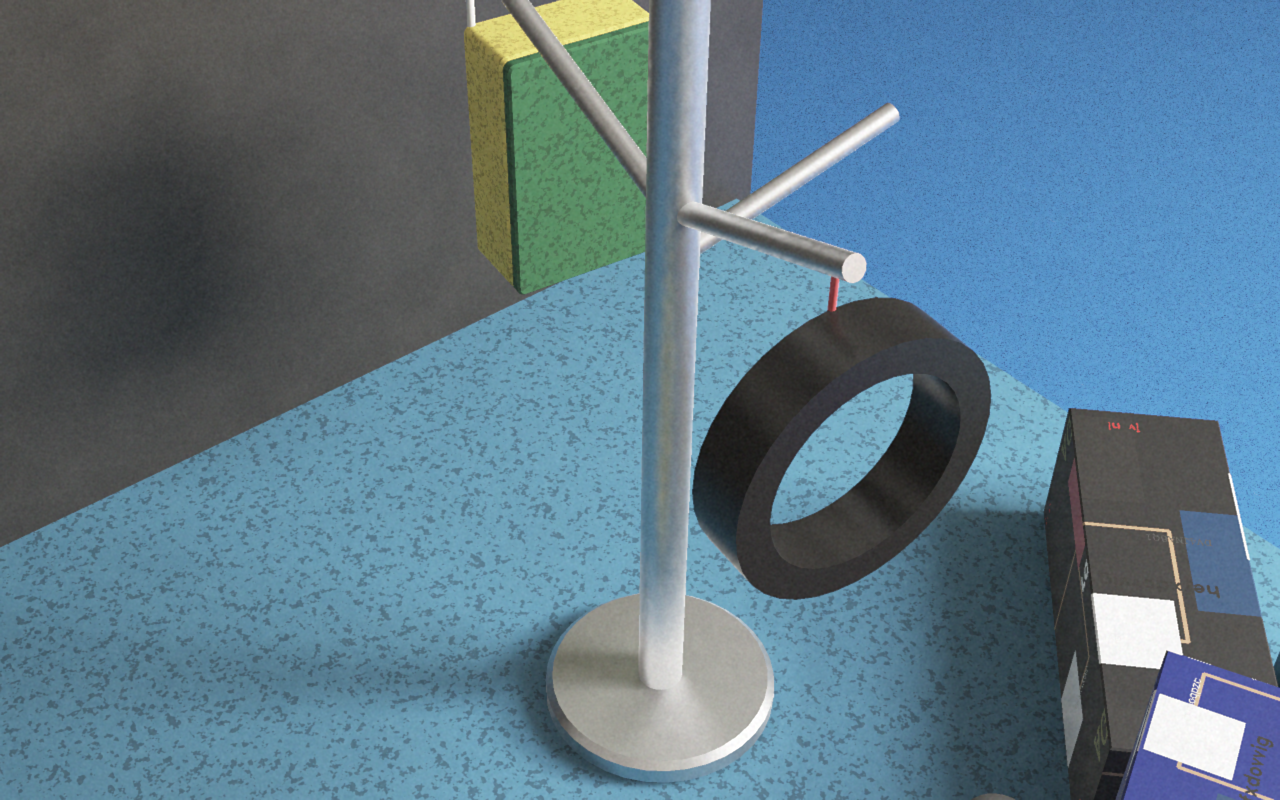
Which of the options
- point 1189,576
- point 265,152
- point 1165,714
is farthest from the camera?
point 265,152

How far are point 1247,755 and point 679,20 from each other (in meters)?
0.297

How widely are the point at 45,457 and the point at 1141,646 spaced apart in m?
0.511

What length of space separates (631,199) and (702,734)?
232 mm

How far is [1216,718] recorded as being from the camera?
53.5cm

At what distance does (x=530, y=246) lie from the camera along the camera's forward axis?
0.685 meters

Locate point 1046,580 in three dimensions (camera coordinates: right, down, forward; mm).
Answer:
(196, 87, 785)

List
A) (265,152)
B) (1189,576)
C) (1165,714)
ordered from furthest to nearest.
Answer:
(265,152)
(1189,576)
(1165,714)

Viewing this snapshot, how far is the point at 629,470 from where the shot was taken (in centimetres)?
84.1

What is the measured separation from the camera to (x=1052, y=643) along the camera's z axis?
0.755 meters

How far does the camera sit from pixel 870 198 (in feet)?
7.114

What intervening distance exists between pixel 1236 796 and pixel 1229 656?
0.512ft

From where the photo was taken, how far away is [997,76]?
2.419 meters

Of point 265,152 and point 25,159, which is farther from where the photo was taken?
point 265,152

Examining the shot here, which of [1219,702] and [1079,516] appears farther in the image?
[1079,516]

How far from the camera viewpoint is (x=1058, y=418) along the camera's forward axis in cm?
87.6

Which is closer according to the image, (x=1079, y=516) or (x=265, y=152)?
(x=1079, y=516)

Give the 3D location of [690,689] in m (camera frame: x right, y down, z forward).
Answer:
(0.022, 0.127, 0.714)

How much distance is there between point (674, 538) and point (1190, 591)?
0.222 meters

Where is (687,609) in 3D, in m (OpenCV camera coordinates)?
(0.022, 0.097, 0.750)

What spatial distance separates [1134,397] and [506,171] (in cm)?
135.3

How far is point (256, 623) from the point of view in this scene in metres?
0.759

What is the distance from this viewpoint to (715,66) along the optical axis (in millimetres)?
954
